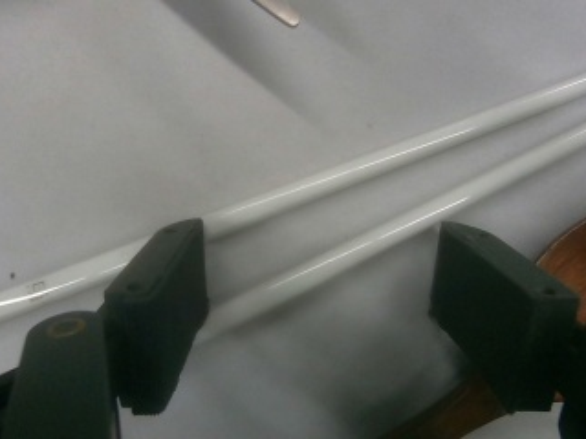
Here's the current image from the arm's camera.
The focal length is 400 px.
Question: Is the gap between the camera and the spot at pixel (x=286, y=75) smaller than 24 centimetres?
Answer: Yes.

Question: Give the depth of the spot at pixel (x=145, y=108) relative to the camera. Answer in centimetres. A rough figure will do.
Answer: 11 centimetres.

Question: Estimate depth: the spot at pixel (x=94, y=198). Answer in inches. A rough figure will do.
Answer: 4 inches.

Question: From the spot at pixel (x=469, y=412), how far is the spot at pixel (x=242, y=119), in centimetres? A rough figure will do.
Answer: 9 centimetres.

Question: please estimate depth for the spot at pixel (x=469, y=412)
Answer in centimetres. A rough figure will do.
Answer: 10 centimetres.

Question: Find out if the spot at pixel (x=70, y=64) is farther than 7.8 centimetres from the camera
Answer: Yes.

